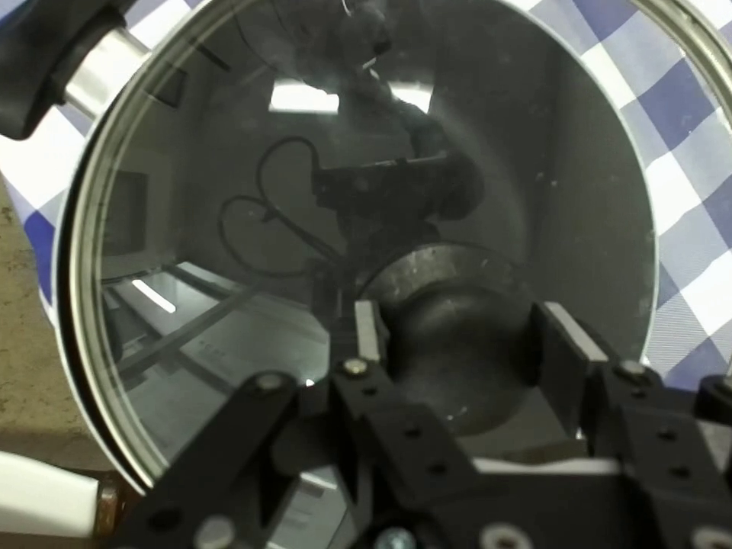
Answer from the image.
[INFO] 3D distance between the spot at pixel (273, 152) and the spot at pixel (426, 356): 8.5 centimeters
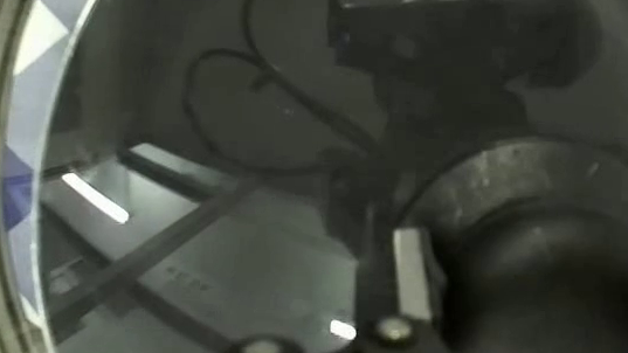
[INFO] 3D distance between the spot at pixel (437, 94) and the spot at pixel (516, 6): 2.5 centimeters
